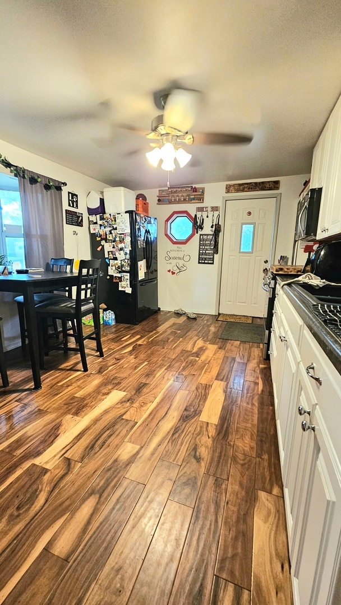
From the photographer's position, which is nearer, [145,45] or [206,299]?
[145,45]

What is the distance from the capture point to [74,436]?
4.94 ft

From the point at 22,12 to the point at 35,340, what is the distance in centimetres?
189

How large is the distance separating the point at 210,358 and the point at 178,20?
2451 millimetres

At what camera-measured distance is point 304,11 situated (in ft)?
3.84

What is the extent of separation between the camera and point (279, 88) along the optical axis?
5.63ft

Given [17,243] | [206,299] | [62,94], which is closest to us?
[62,94]

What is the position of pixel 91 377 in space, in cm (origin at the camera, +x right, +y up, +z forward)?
(-71, -67, 221)

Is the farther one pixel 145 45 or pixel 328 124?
pixel 328 124

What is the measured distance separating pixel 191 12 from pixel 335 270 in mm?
1712

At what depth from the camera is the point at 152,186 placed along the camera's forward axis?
4.26m

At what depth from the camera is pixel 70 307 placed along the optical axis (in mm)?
2270

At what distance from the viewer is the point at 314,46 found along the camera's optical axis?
137cm

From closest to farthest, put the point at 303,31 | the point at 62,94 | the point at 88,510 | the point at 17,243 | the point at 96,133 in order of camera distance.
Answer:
the point at 88,510, the point at 303,31, the point at 62,94, the point at 96,133, the point at 17,243

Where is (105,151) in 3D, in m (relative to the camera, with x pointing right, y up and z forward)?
(-0.73, 1.71, 2.80)

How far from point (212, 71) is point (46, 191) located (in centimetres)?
234

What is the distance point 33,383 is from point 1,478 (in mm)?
907

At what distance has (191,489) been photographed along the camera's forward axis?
1.18 meters

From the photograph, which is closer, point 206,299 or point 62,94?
point 62,94

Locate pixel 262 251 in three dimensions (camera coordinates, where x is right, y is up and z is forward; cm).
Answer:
(147, 82, 398)

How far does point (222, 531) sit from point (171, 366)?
148 cm

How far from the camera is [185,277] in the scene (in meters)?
4.46

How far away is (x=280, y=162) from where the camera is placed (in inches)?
121
